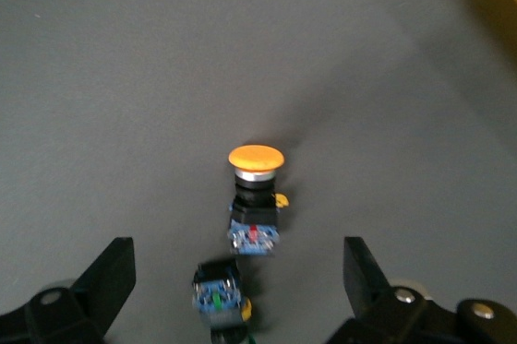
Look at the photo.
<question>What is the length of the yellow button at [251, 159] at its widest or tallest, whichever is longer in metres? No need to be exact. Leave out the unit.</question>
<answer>0.04</answer>
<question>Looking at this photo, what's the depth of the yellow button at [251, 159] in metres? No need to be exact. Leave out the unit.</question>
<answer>0.25</answer>
